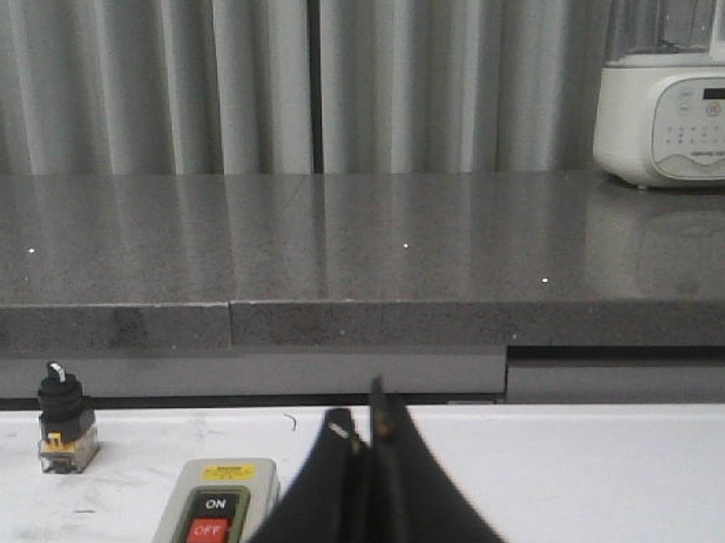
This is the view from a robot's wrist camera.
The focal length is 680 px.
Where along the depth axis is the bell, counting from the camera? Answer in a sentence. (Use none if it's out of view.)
none
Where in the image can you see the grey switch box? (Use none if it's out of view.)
(211,534)
